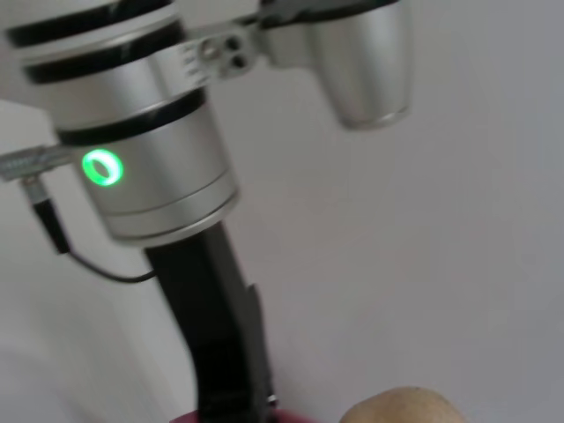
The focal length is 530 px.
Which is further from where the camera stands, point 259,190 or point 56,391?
point 259,190

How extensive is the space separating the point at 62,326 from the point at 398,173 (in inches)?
12.20

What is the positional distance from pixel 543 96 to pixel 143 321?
1.261ft

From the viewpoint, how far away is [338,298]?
50.6 cm

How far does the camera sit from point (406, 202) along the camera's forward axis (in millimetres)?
470

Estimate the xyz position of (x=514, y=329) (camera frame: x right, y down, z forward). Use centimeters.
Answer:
(17.4, 9.0, 41.4)

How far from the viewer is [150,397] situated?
431 mm

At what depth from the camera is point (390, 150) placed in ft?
1.573

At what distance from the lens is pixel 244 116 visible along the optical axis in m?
0.574

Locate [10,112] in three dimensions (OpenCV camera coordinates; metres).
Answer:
(-0.320, -0.116, 0.621)

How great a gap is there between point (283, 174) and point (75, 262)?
0.215 m

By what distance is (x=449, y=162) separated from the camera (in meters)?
0.448

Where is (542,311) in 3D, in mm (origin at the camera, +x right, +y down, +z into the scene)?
(190, 74, 404)

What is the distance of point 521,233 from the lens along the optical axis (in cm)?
41.4

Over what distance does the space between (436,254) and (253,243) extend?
0.201m

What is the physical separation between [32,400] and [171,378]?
0.119 m

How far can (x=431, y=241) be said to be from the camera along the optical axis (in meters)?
0.455

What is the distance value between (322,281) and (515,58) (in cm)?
25.6

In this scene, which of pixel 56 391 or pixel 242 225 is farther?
pixel 242 225

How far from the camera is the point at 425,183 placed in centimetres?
46.0
